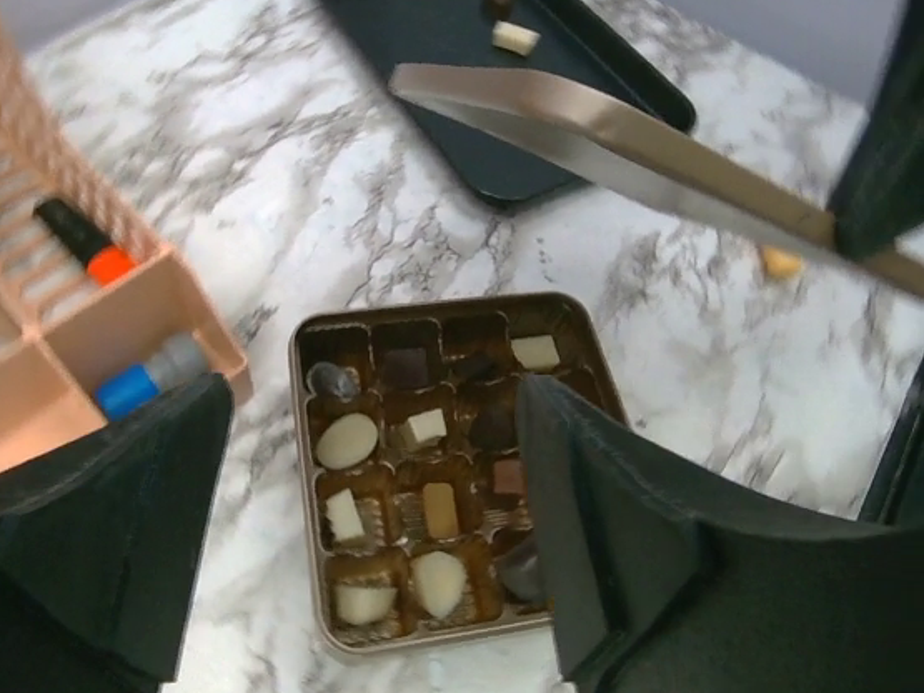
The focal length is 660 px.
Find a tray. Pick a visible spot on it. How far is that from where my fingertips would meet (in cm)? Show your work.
Where the fingertips would meet: at (370, 392), depth ≈ 14.9 cm
Tray: at (452, 330), depth ≈ 40.3 cm
Forward = object depth - fingertip depth = 40.3 - 14.9 = 25.4 cm
Right of the fingertips ≈ 3.9 cm
Down from the fingertips ≈ -0.6 cm
Straight-line distance = sqrt(forward^2 + right^2 + down^2) = sqrt(25.4^2 + 3.9^2 + (-0.6)^2) = 25.7 cm
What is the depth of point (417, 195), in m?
0.519
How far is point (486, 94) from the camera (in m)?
0.195
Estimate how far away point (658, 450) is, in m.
0.098
